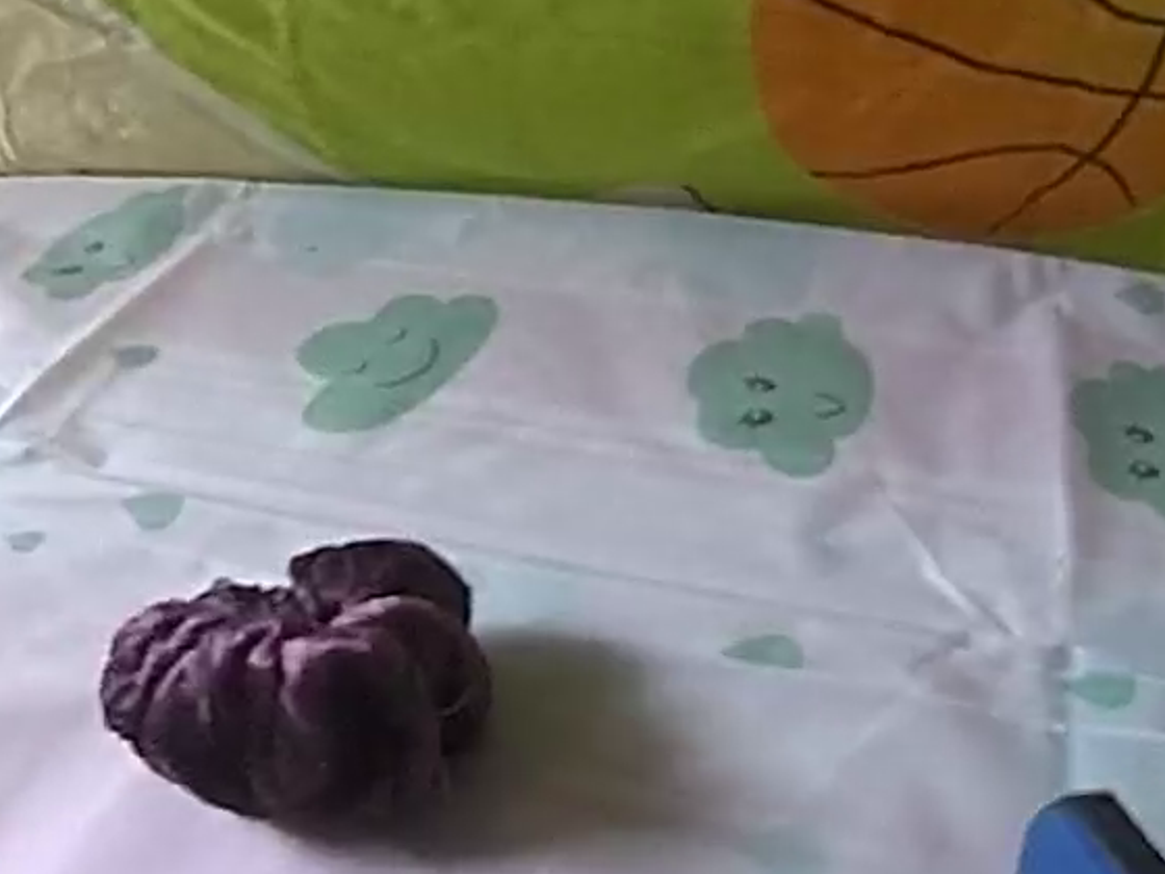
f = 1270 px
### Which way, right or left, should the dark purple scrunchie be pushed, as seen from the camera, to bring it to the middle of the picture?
right

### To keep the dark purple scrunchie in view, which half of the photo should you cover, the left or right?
right

